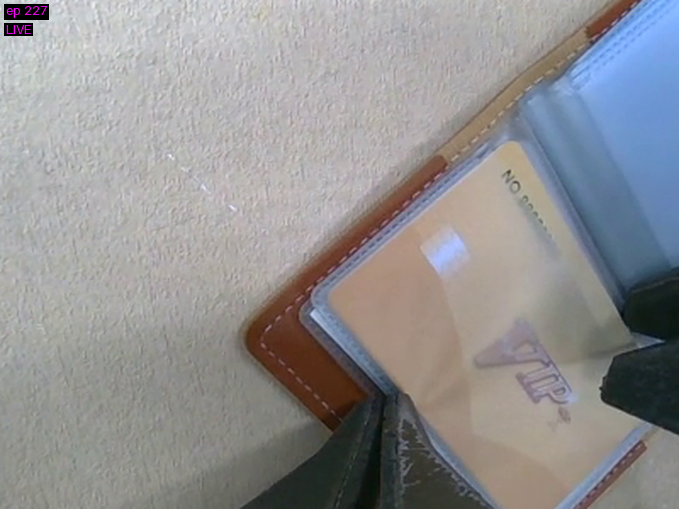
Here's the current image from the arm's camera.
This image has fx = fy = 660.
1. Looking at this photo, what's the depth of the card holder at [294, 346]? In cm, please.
~14.2cm
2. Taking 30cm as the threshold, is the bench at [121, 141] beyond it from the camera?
no
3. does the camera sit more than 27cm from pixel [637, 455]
no
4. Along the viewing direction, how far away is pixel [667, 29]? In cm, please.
~14.7cm
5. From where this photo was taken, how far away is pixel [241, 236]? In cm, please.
~13.7cm
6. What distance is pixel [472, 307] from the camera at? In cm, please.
~14.6cm
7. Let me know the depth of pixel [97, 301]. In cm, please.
~13.2cm
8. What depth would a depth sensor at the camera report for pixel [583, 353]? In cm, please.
~15.7cm
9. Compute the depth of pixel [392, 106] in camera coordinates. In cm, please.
~14.1cm
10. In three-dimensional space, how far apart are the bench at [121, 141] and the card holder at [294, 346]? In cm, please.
~5.2cm
